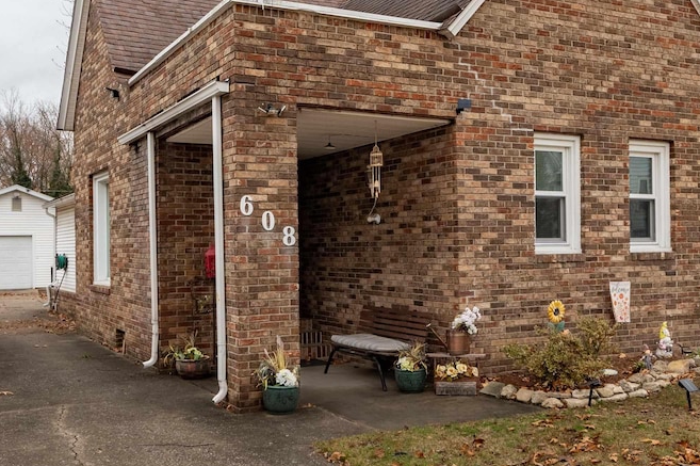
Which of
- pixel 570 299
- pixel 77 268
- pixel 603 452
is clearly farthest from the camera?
pixel 77 268

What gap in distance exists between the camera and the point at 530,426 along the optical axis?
7142 mm

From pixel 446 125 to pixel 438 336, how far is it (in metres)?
2.51

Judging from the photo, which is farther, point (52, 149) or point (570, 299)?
point (52, 149)

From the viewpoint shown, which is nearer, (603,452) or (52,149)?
(603,452)

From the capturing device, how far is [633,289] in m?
10.1

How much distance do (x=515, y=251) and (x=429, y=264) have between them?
105 centimetres

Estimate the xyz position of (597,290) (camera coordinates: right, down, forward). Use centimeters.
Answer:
(320, 74, 981)

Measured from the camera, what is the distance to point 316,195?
39.4 feet

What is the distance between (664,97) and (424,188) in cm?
380

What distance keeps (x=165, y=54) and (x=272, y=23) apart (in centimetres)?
248

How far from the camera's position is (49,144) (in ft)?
170

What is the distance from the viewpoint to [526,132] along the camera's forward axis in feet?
30.6

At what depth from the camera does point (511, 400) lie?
27.1ft

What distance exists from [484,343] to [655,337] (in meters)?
2.79

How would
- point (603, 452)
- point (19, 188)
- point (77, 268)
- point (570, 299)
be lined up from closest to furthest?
point (603, 452) < point (570, 299) < point (77, 268) < point (19, 188)

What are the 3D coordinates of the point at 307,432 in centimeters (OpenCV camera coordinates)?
(-39, 182, 707)

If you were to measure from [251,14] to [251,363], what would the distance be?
3619 mm

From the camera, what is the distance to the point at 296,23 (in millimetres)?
8045

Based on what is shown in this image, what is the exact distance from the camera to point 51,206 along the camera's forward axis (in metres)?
21.2

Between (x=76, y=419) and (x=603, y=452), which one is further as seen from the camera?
(x=76, y=419)

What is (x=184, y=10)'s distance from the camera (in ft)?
43.2

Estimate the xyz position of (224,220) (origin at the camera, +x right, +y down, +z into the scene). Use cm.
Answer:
(-137, -14, 822)
